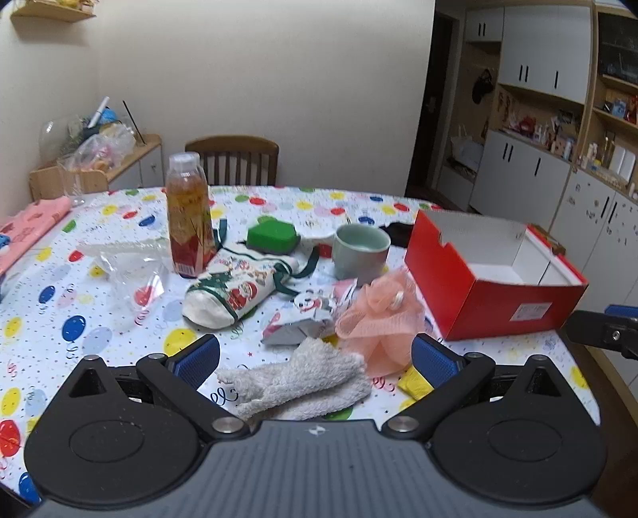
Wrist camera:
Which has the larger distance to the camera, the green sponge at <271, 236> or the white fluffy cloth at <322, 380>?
the green sponge
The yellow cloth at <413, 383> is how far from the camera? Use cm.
29.3 cm
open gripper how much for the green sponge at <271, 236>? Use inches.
3.2 in
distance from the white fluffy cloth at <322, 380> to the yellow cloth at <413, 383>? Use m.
0.107 m
